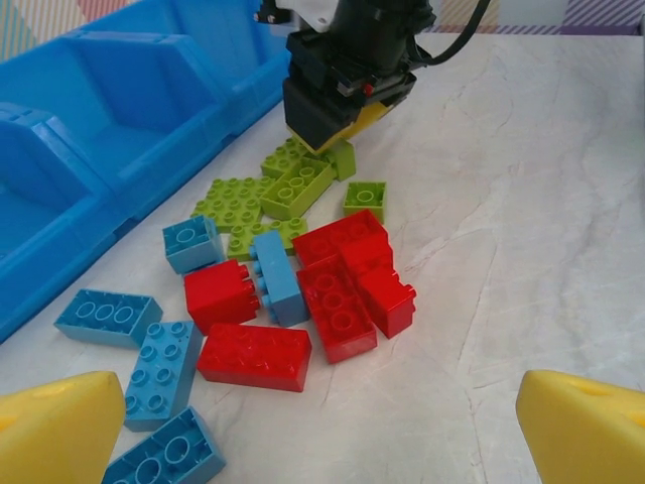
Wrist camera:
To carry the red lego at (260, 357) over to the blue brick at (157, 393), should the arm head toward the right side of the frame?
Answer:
no
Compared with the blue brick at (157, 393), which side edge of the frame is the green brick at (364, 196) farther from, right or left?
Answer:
left
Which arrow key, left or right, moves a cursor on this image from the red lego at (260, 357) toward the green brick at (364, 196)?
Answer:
right
